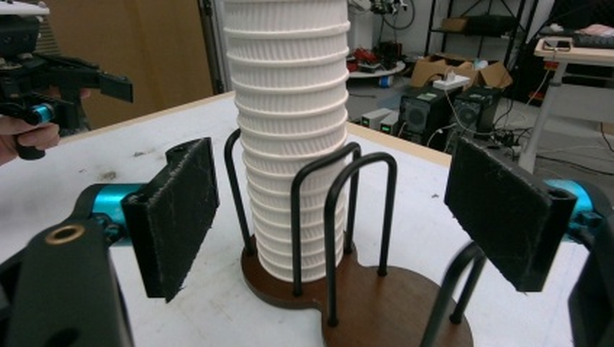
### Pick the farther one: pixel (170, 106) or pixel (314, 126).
pixel (170, 106)

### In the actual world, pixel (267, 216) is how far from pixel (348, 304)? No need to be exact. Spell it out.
ninety-four millimetres

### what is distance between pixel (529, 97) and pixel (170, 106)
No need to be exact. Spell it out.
two thousand six hundred seventy-seven millimetres

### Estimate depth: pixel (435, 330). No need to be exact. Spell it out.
one hundred fifty-seven millimetres

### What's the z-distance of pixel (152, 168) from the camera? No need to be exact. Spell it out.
four hundred sixty-one millimetres

